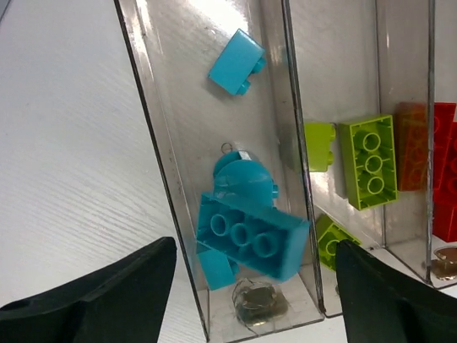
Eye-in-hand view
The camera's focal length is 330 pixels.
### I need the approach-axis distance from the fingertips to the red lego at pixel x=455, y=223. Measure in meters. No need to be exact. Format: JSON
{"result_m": 0.08}

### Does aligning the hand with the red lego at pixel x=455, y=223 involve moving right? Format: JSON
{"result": true}

